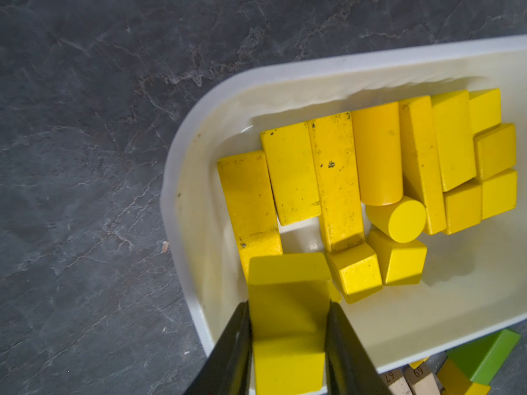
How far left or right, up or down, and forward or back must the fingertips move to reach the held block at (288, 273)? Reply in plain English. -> It needs 0.0 in to the right, 1.0 in up and 0.1 in back.
